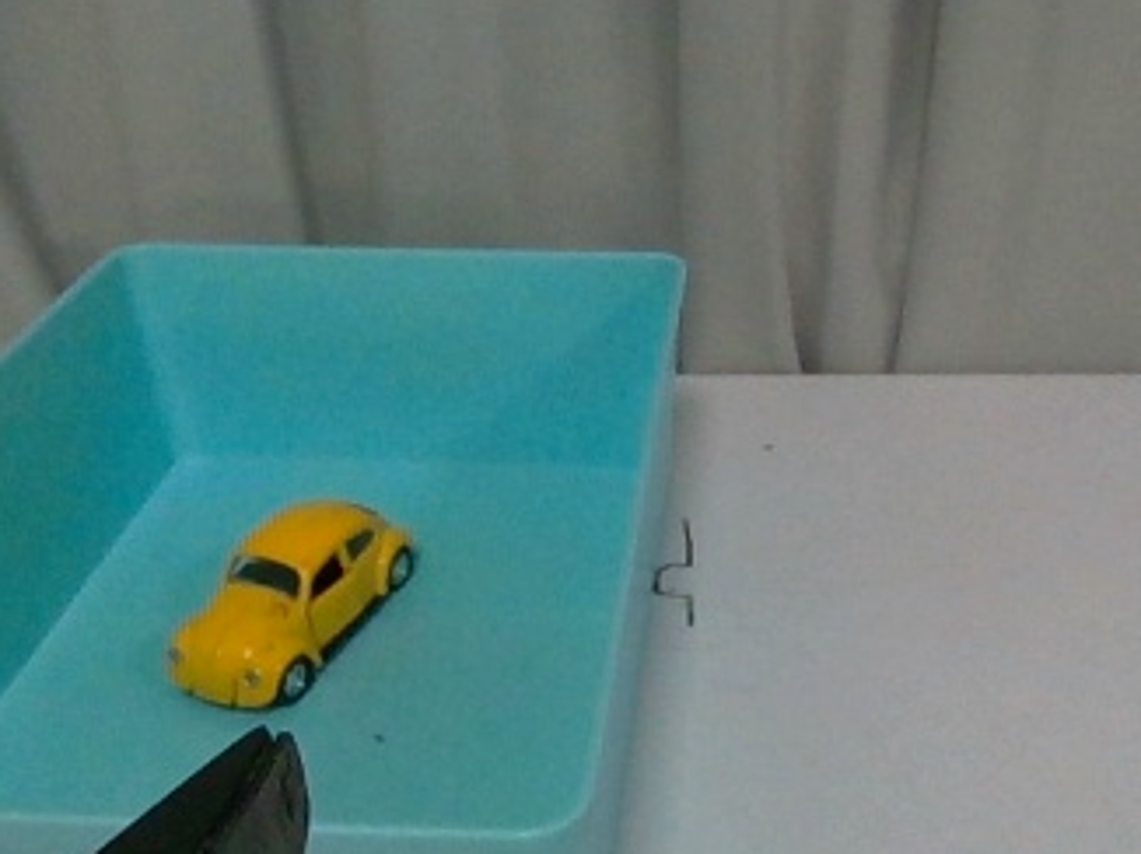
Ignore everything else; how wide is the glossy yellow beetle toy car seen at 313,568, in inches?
1.8 inches
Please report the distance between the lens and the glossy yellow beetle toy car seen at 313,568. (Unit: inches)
18.5 inches
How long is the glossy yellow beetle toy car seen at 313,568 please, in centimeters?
8.3 centimeters
